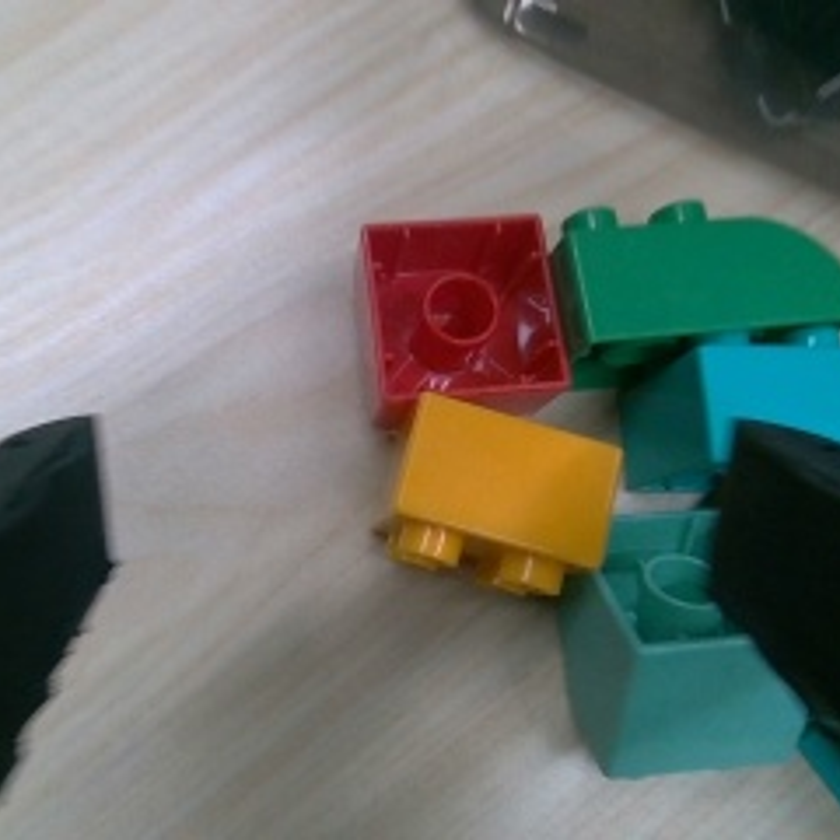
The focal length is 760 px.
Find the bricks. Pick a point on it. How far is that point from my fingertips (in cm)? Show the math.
Where the fingertips would meet: at (407, 470), depth ≈ 11.4 cm
Bricks: at (512, 488), depth ≈ 11.3 cm
Ahead = object depth - fingertip depth = 11.3 - 11.4 = -0.1 cm
Right of the fingertips ≈ 1.6 cm
Down from the fingertips ≈ 0.3 cm
Distance = √(ahead² + right² + down²) = √((-0.1)² + 1.6² + 0.3²) = 1.6 cm
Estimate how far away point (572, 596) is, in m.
0.130
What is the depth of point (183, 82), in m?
0.161
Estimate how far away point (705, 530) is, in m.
0.133
